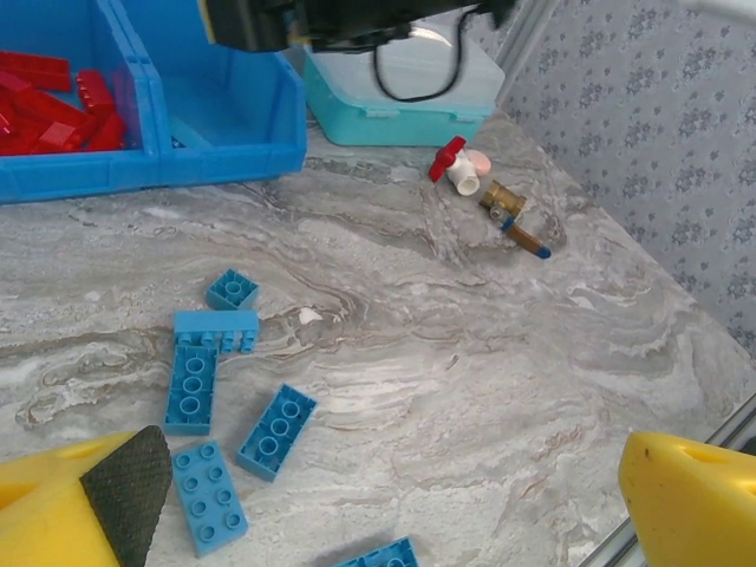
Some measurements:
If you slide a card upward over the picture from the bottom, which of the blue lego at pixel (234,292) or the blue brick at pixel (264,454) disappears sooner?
the blue brick
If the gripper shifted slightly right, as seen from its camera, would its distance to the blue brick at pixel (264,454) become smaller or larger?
larger
